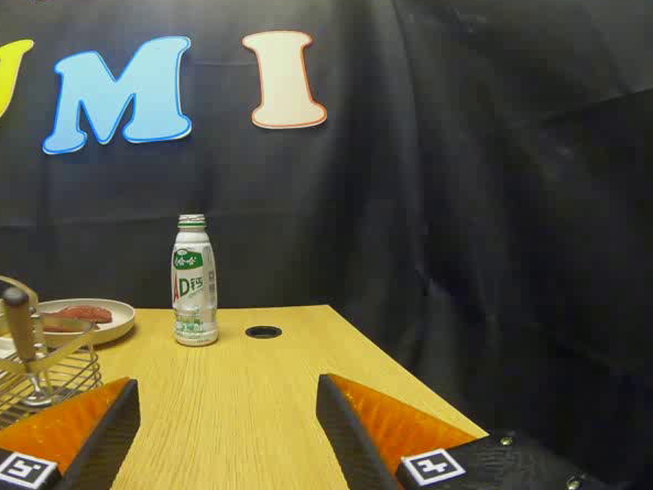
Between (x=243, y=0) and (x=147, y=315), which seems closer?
(x=147, y=315)

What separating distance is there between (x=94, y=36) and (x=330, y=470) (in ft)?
3.246

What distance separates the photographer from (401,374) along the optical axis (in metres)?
0.363

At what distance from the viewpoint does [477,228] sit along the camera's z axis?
652 mm

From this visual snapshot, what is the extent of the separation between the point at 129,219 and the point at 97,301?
0.668 feet

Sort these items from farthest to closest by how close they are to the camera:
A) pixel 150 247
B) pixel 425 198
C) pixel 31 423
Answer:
pixel 425 198, pixel 150 247, pixel 31 423

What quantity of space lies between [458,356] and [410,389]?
0.415m

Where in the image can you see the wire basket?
[40,384]

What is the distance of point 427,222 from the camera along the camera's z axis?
30.85 inches

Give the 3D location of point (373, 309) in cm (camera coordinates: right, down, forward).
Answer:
(10.8, 16.1, 78.0)

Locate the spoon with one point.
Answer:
(23, 330)

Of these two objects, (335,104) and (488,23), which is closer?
(488,23)

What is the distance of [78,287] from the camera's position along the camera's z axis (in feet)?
1.985

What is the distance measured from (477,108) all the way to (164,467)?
0.753 m

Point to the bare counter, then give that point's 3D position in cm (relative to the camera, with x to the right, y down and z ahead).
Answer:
(221, 478), at (-5.4, 17.4, 18.0)

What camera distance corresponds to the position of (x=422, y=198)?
2.575 feet

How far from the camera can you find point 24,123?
54.9 cm

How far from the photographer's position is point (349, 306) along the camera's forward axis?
0.763 metres

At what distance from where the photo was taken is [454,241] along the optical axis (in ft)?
2.327

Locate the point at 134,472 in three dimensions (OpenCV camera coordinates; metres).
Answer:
(-0.112, 0.177, 0.167)
